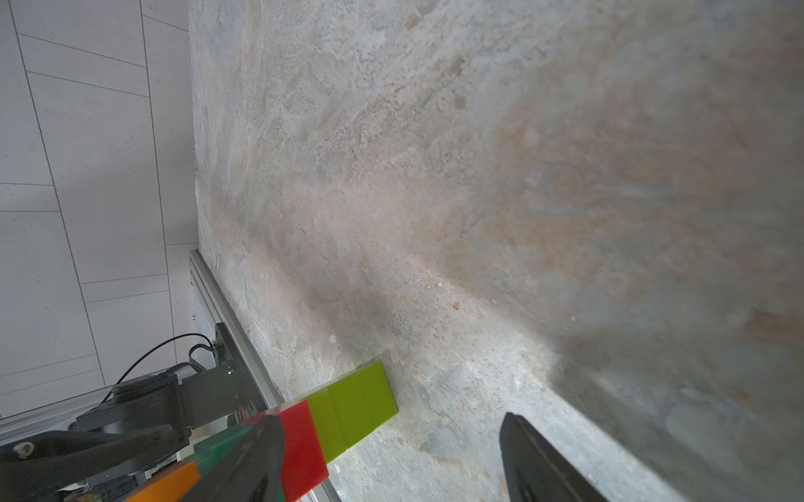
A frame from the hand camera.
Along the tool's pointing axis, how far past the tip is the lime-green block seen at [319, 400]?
Around 3.9 centimeters to go.
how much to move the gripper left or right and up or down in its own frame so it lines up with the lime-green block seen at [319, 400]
To line the gripper up with the lime-green block seen at [319, 400] in its own frame, it should move 3.7 centimeters to the left and 3.6 centimeters down.
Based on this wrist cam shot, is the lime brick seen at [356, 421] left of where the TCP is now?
yes
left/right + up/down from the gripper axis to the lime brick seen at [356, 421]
To line the gripper up with the lime brick seen at [356, 421] in its own frame, it should move 1.9 centimeters to the left and 5.4 centimeters down.
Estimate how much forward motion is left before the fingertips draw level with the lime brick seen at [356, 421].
About 4.1 centimeters along the axis.
